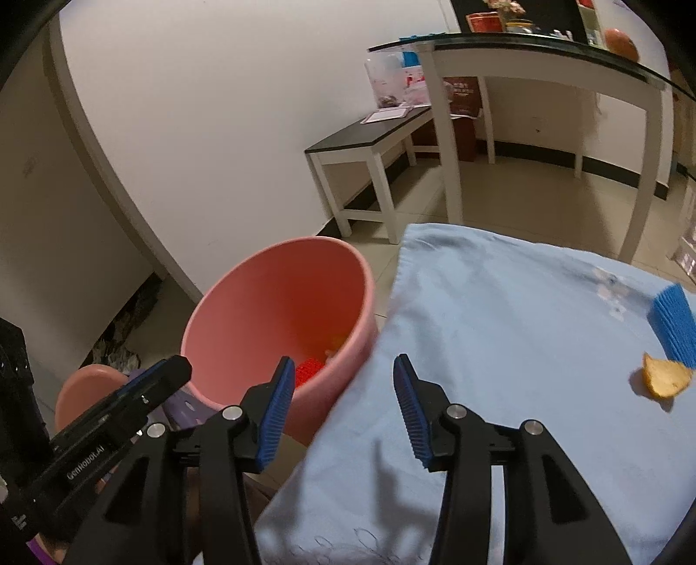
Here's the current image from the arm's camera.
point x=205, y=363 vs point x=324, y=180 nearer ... point x=205, y=363
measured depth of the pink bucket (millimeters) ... 346
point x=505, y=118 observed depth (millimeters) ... 1200
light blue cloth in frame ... true
